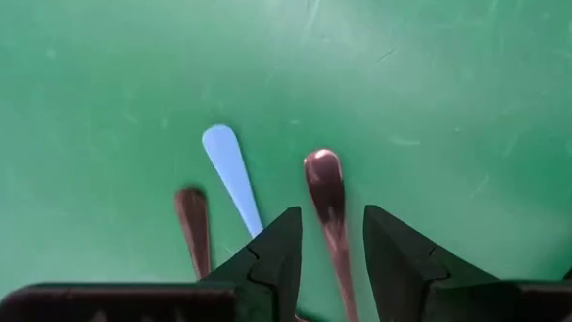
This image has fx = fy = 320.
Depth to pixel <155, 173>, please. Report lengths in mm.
189

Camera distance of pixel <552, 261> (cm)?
18.1

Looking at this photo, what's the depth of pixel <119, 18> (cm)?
17.9

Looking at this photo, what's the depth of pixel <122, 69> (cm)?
18.2

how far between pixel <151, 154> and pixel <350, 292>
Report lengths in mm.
143

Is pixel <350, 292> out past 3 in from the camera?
Yes.

